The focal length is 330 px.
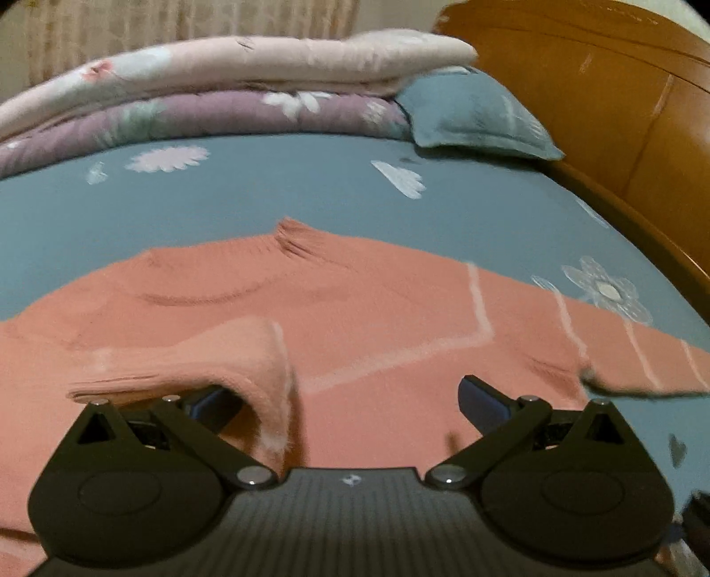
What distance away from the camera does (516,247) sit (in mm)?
387

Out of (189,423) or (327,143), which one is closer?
(189,423)

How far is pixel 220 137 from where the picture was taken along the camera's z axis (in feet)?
1.844

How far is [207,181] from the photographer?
0.400m

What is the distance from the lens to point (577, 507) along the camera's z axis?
0.041 m

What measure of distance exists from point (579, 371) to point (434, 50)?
0.753 meters

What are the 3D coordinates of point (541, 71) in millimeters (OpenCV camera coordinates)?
(557, -664, 672)

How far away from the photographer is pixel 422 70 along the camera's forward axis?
63.4 cm

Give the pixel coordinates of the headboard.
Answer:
(621, 111)

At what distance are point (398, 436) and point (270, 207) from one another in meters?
0.291

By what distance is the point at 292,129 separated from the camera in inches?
24.21

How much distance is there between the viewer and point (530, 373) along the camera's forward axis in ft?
0.706

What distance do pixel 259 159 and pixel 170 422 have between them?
0.489 meters

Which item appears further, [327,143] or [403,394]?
[327,143]

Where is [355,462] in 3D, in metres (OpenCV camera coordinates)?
(0.002, 0.086, 0.159)

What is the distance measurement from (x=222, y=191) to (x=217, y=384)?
1.087 ft

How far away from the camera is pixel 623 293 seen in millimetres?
362

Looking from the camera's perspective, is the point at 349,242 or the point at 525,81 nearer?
the point at 349,242
